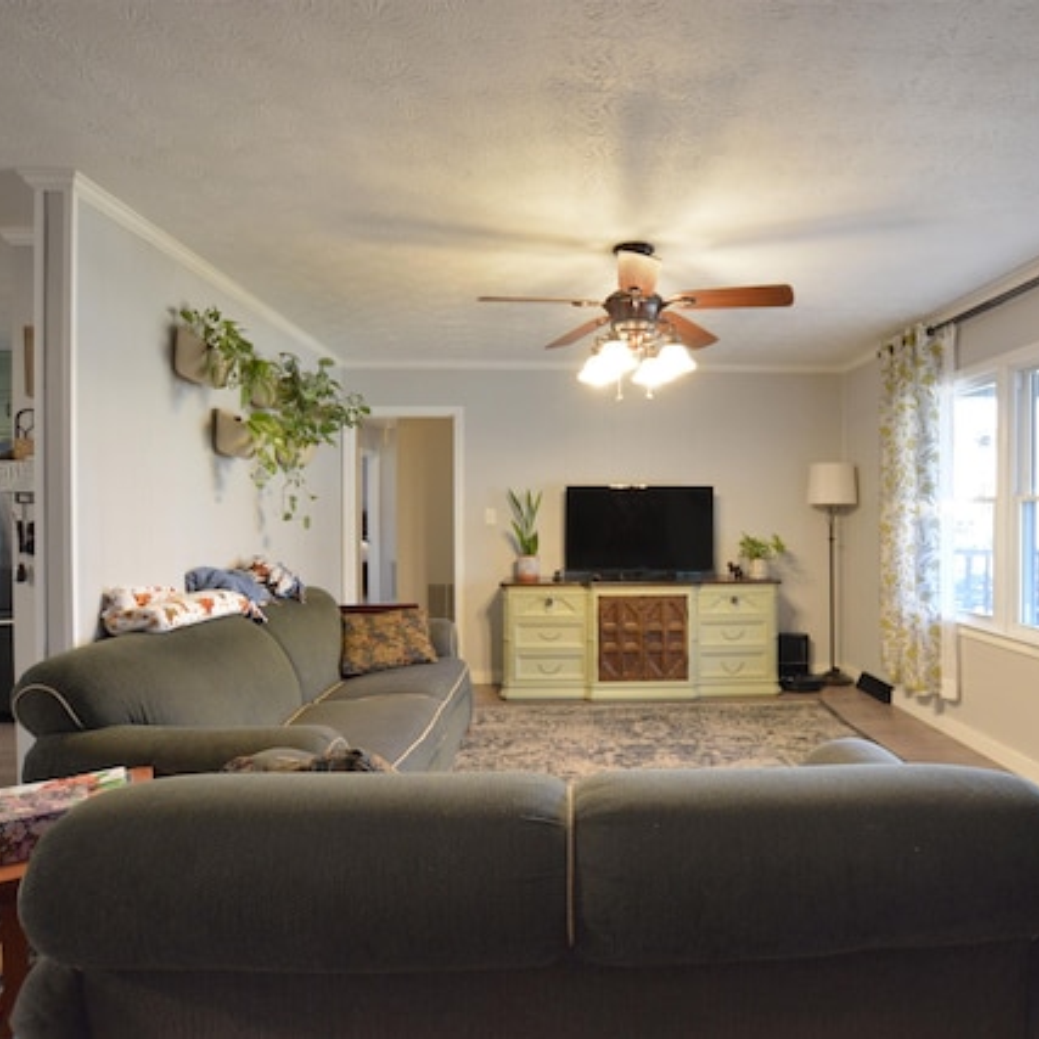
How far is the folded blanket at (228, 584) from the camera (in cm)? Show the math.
Opposite edges: (183, 577), (273, 595)
Real size ~ 39.6 cm
Apparent size = sqrt((273 - 183)**2 + (595 - 577)**2) = 92 px
Focal length ~ 690 px
Distance from the camera = focal length * real size / apparent size = 690 * 39.6 / 92 = 297.0 cm
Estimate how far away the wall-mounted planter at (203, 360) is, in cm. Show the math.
Opposite edges: (171, 334), (226, 382)
Real size ~ 30.7 cm
Apparent size = sqrt((226 - 171)**2 + (382 - 334)**2) = 73 px
Distance from the camera = focal length * real size / apparent size = 690 * 30.7 / 73 = 290.2 cm
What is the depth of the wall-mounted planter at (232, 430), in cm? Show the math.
Opposite edges: (229, 411), (229, 458)
Real size ~ 22.0 cm
Apparent size = 458 - 411 = 47 px
Distance from the camera = focal length * real size / apparent size = 690 * 22.0 / 47 = 323.0 cm
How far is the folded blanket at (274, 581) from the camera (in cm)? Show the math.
Opposite edges: (250, 558), (300, 598)
Real size ~ 31.5 cm
Apparent size = sqrt((300 - 250)**2 + (598 - 558)**2) = 64 px
Distance from the camera = focal length * real size / apparent size = 690 * 31.5 / 64 = 339.6 cm
